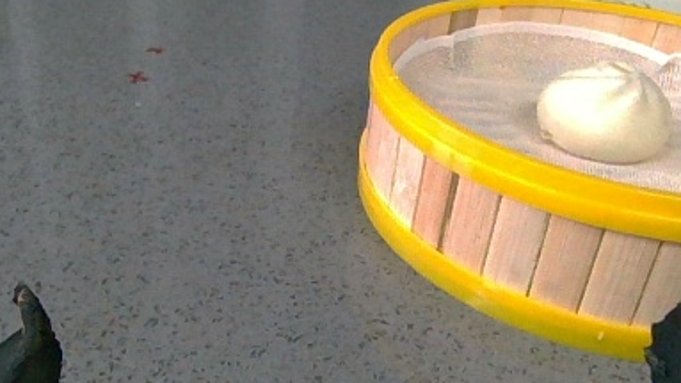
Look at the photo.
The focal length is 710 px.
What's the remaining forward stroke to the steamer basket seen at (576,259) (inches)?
Around 4.8 inches forward.
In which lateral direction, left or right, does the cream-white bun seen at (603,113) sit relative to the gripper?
Should be right.
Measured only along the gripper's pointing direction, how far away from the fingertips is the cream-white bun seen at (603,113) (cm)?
That'd be 20.7 centimetres.
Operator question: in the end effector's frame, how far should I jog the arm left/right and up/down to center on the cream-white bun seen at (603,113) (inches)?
It's 5.1 inches to the right and 2.1 inches down in the gripper's frame.
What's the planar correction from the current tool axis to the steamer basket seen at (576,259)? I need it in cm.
The in-plane displacement from the gripper axis to the steamer basket seen at (576,259) amounts to 9.1 centimetres to the right and 7.1 centimetres down.
